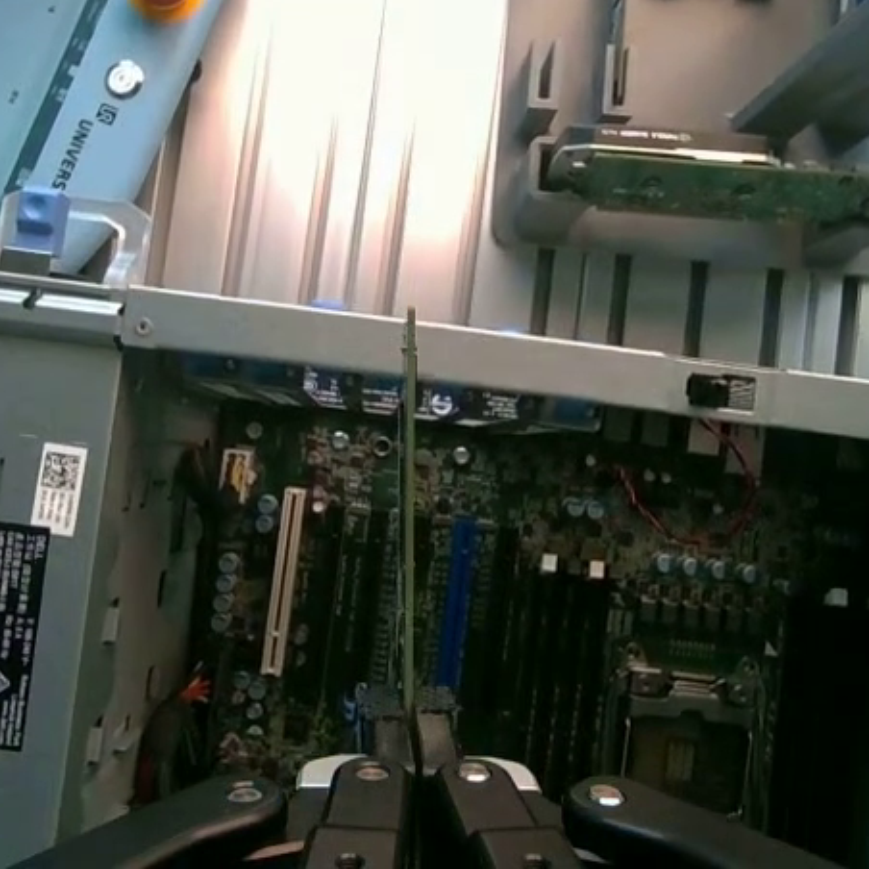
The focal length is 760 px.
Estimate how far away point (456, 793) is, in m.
0.093
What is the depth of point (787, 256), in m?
0.387
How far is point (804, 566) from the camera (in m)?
0.362
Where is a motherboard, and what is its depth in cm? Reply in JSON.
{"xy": [614, 570], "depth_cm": 35.8}
